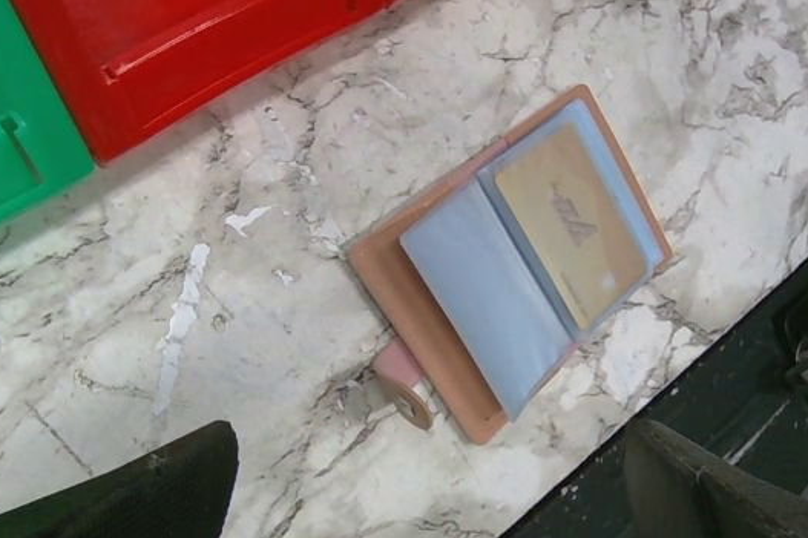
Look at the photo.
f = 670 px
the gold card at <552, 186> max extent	84 mm
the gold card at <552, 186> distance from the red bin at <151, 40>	180 mm
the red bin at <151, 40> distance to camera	192 mm
